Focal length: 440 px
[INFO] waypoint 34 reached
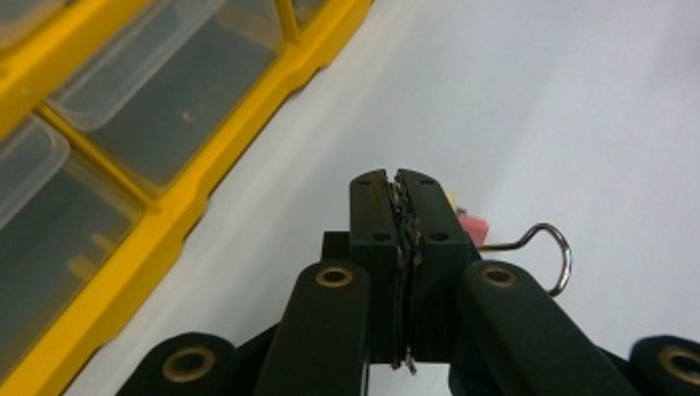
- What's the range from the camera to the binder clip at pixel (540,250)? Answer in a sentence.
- The distance from the camera to the binder clip at pixel (540,250) is 8.4 in.
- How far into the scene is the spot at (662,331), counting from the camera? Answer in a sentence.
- Relative to the camera, the spot at (662,331) sits at a depth of 7.6 in.
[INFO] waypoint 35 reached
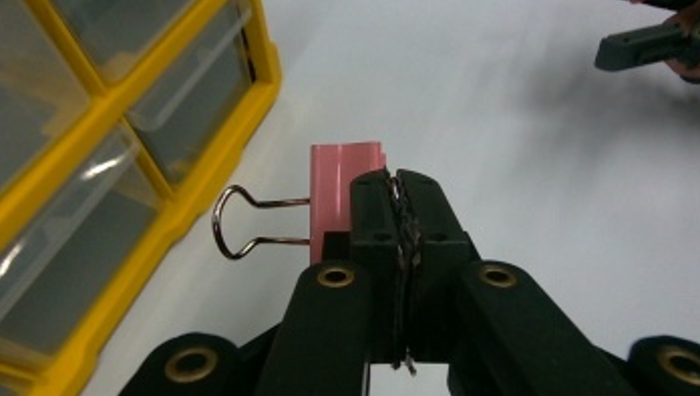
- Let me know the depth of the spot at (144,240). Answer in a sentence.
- In camera coordinates, the spot at (144,240) has a depth of 10.7 in.
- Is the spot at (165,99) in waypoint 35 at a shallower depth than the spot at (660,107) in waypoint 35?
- yes
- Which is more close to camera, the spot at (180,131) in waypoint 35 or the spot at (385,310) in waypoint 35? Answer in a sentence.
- Between the spot at (385,310) in waypoint 35 and the spot at (180,131) in waypoint 35, the nearer to the camera turns out to be the spot at (385,310) in waypoint 35.
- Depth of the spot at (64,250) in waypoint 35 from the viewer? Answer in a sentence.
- From the lens, the spot at (64,250) in waypoint 35 is about 8.5 in away.
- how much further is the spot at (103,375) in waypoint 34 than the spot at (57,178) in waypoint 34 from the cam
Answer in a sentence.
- Behind the spot at (57,178) in waypoint 34, at a greater camera distance, sits the spot at (103,375) in waypoint 34, by 1.7 in.
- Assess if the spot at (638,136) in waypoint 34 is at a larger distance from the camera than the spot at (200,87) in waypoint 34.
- yes
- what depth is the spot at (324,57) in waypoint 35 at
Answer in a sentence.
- From where the picture was taken, the spot at (324,57) in waypoint 35 is about 15.6 in away.
